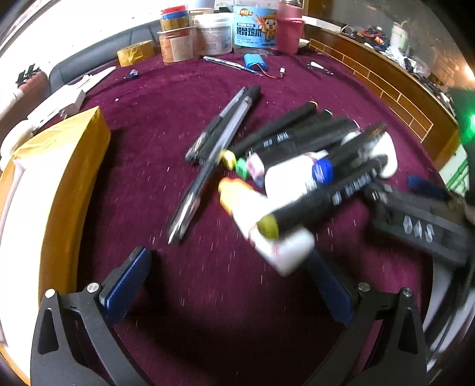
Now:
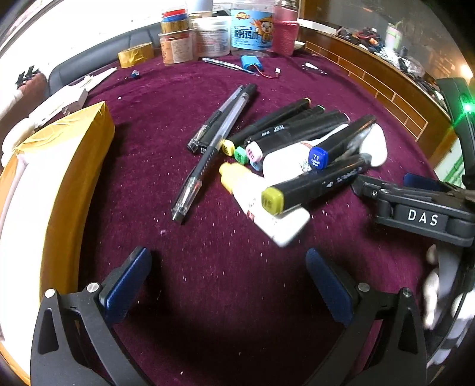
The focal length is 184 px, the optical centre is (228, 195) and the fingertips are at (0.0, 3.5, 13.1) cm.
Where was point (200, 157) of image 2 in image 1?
[198, 171]
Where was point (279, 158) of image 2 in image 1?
[282, 171]
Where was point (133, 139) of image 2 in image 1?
[129, 146]
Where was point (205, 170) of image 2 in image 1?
[204, 186]
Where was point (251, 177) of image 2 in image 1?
[252, 196]
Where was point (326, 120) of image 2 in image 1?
[333, 128]
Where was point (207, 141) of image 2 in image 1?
[206, 152]
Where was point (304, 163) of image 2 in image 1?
[309, 178]
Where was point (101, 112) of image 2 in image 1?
[94, 119]
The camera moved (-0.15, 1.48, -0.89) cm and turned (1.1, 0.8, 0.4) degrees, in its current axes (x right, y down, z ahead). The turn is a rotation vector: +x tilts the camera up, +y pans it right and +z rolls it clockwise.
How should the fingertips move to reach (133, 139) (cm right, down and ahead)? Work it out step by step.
In image 1: (129, 146)
Lens distortion: too large to triangulate
Depth by eye ~ 17.4 cm
Right of the camera ~ -10.3 cm
Down from the camera ~ -6.2 cm
Offset = (right, down, depth) - fingertips = (-10.3, -6.2, 17.4) - (0.0, 3.5, 13.1) = (-10.3, -9.7, 4.3) cm
Between the fingers? no
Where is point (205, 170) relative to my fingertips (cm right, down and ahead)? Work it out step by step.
In image 1: (204, 186)
Lens distortion: small
Without the rotation = (204, 186) rotated by (-1.1, -0.8, -0.4) degrees = (201, 190)
Disparity in y = 190 - 170 = 20 px
Pixels from centre = 190 - 195 = -5 px
Depth = (focal length * move down - pixels from centre * move ahead) / disparity = (184 * 1.48 - (-5) * (-0.89)) / 20 = (272.32 - 4.45) / 20 = 267.87 / 20 = 13.4 cm
Right of the camera = (x - centre x) * depth / focal length = (205 - 228) * 13.4 / 184 = -1.7 cm
Down from the camera = (y - centre y) * depth / focal length = (170 - 195) * 13.4 / 184 = -1.8 cm
Offset = (right, down, depth) - fingertips = (-1.7, -1.8, 13.4) - (0.0, 3.5, 13.1) = (-1.7, -5.3, 0.3) cm
Between the fingers? no
